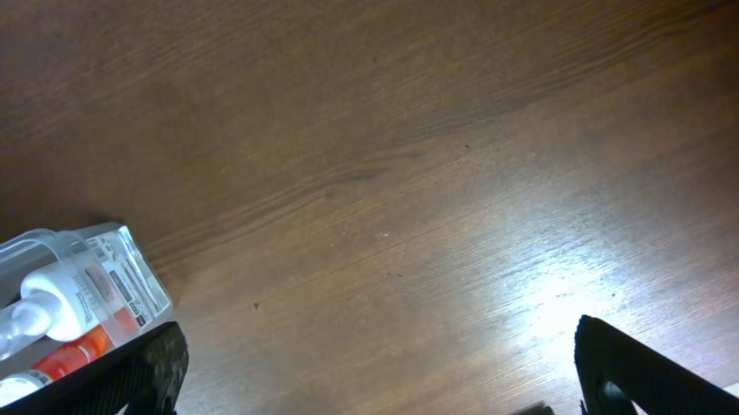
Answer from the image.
How much approach distance remains between the fingertips and the bottle at [90, 346]?
A. 0.094 m
B. 0.465 m
C. 0.273 m
D. 0.160 m
Answer:
D
With 0.3 m more along my pointing direction, would I still be short of the white cap at [21, 384]?
A. Yes
B. No
Answer:
B
how to center the jaws on the bottle at [90, 346]? left or right, up or down, how much
A. left 0.232 m; up 0.165 m
B. right 0.232 m; up 0.165 m
C. right 0.232 m; down 0.165 m
D. left 0.232 m; down 0.165 m
Answer:
D
How do I reposition the tool tip sideways and up or down so it's aimed at the white cap at [21, 384]?
A. left 0.238 m; up 0.148 m
B. right 0.238 m; down 0.148 m
C. left 0.238 m; down 0.148 m
D. right 0.238 m; up 0.148 m
Answer:
C
